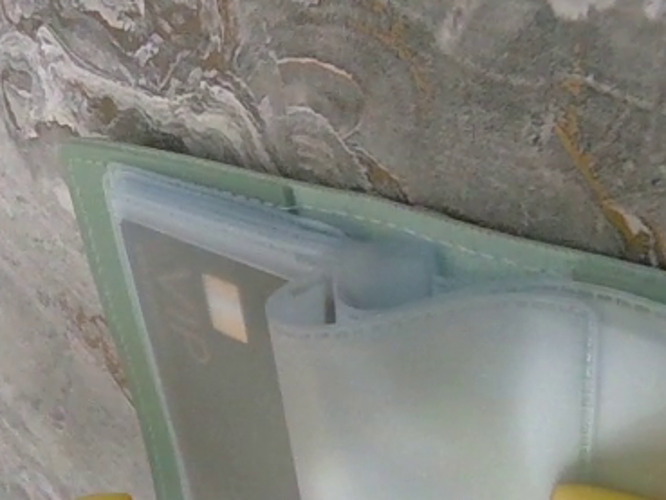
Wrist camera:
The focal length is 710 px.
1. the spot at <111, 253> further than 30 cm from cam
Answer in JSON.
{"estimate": false}
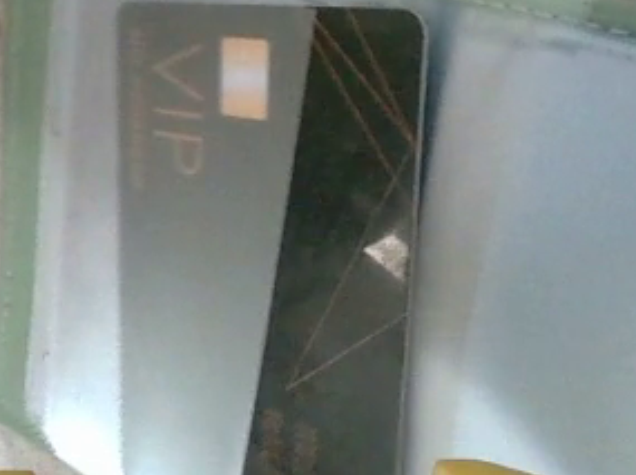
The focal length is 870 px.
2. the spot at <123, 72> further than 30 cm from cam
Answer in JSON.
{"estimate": false}
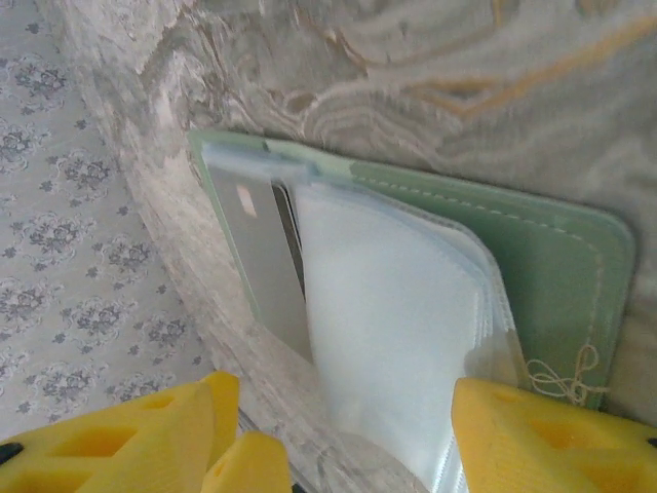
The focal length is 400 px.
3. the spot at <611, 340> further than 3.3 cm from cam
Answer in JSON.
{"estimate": true}
